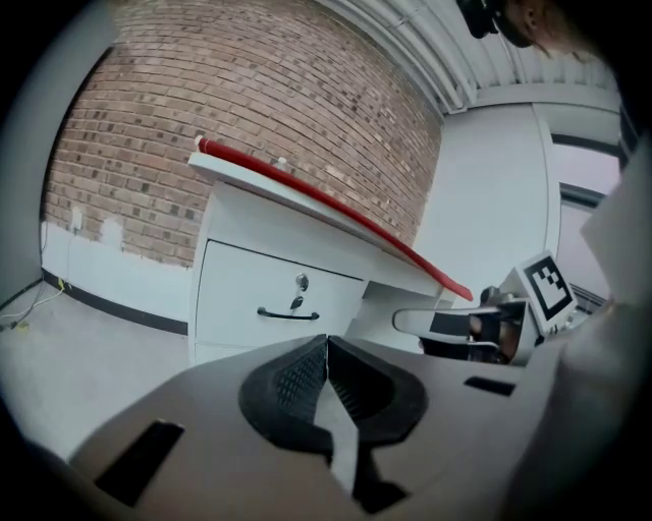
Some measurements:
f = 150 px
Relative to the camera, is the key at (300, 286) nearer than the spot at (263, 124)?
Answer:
yes
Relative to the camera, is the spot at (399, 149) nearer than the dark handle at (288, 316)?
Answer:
no
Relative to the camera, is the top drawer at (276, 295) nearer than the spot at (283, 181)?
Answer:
no
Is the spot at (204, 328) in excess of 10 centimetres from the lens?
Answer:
yes
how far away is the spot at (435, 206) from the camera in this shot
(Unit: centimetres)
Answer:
122.7 centimetres
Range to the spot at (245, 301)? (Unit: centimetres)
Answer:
22.2 centimetres
